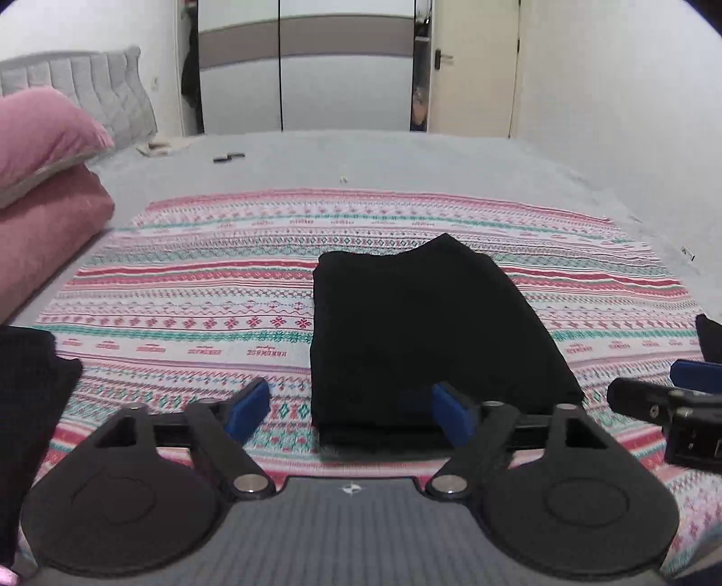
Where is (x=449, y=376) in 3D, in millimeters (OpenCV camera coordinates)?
(79, 56, 258)

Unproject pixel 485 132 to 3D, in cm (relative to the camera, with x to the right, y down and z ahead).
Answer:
(108.1, -141.4, 226.1)

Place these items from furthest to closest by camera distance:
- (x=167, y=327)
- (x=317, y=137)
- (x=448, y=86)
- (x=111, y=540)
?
(x=448, y=86)
(x=317, y=137)
(x=167, y=327)
(x=111, y=540)

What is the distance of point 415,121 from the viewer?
74.33 inches

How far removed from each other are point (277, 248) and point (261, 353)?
8.35 inches

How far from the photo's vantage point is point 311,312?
0.37m

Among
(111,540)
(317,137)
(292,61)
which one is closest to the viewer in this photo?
(111,540)

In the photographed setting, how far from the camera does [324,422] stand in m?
0.22

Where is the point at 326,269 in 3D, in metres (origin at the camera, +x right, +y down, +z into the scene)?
(-0.028, -0.043, 0.376)

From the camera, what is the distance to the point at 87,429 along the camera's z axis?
0.22 metres

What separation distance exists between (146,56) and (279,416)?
214.7cm

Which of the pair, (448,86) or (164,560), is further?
(448,86)

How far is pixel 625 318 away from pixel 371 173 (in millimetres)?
648

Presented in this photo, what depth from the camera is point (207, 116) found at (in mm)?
1876

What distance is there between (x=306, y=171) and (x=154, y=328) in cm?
60.3

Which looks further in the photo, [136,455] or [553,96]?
[553,96]

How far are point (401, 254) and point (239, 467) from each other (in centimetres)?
39.7

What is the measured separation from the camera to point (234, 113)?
1873 mm

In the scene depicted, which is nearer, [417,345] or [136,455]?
[136,455]

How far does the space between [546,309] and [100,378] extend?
52.3 cm

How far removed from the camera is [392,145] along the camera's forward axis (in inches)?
42.04

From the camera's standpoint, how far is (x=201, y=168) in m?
0.88

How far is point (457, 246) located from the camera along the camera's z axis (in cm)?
43.1
